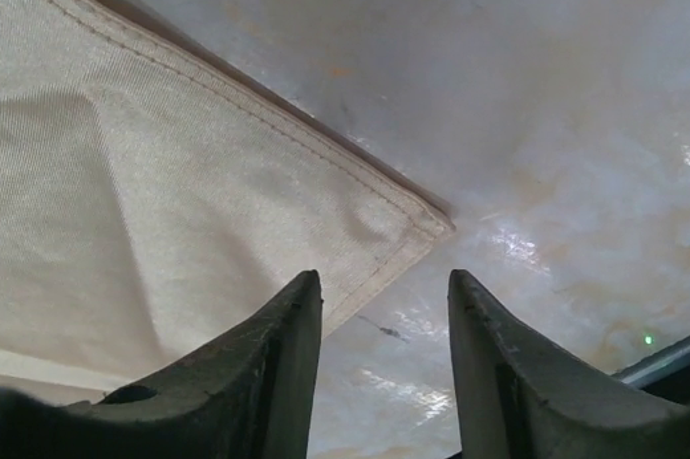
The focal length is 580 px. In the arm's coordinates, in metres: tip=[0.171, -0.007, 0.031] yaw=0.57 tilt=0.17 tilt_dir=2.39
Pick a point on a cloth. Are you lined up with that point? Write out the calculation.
Cloth: pixel (88, 200)
Where the gripper would land: (388, 223)
Gap right in the image: about -0.085 m
Gap up in the image: about 0.007 m
Image right, in the arm's axes = (cos(yaw), sin(yaw)) = (cos(0.57), sin(0.57)) = (0.842, 0.540)
Image up, in the arm's axes = (-sin(yaw), cos(yaw)) = (-0.540, 0.842)
Move = gap right * image right + gap up * image up = -0.085 * (0.842, 0.540) + 0.007 * (-0.540, 0.842) = (-0.075, -0.040) m
Target = tip + move = (0.171, -0.007) + (-0.075, -0.040) = (0.096, -0.047) m
Distance to move = sqrt((-0.075)^2 + (-0.040)^2) = 0.085 m
Lined up (within 0.02 m)? 0.085 >= 0.02, so no
